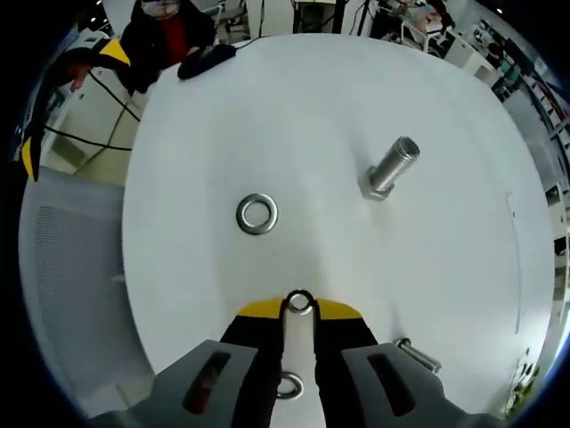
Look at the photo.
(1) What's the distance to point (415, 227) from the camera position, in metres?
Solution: Approx. 0.156 m.
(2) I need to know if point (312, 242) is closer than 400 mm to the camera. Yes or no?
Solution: Yes.
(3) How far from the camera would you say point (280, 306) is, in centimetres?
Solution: Approx. 9.4 cm.
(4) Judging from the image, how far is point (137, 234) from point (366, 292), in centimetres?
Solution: Approx. 23.5 cm.
